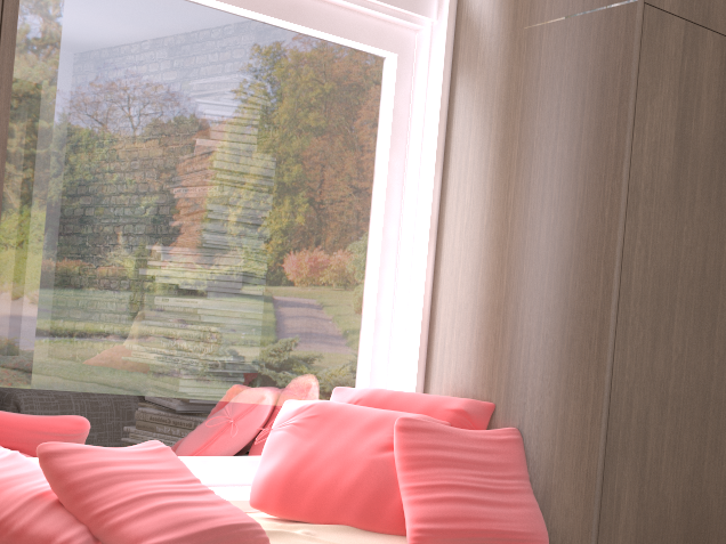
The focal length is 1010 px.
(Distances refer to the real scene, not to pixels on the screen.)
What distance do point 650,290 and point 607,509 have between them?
20.5 inches

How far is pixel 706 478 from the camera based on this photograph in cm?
258

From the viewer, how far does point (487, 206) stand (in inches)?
105

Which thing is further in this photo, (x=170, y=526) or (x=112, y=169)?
(x=112, y=169)

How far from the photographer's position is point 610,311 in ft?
7.65

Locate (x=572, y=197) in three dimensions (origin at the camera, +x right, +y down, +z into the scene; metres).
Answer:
(0.50, -0.18, 2.45)

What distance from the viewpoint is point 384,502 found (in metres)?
2.28

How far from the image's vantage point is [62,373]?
2260 millimetres

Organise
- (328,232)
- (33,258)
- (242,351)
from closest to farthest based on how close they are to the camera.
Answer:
(33,258) → (242,351) → (328,232)

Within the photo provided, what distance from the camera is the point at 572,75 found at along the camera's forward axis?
250 cm

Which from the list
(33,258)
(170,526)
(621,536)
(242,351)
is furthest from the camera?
(242,351)

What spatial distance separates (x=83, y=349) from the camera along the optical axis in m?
2.29

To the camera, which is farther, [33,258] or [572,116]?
[572,116]

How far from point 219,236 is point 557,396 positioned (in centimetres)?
91

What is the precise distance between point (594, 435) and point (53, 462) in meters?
1.20

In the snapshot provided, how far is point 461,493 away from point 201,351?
0.72 meters

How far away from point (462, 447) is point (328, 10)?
119cm

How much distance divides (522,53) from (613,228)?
56 cm

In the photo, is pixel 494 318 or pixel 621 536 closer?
pixel 621 536

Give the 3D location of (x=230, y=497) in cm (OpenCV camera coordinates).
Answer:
(-32, 55, 244)

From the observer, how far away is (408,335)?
281cm

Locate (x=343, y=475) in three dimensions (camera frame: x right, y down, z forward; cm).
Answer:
(-5, 47, 233)

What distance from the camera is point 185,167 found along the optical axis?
8.06 feet
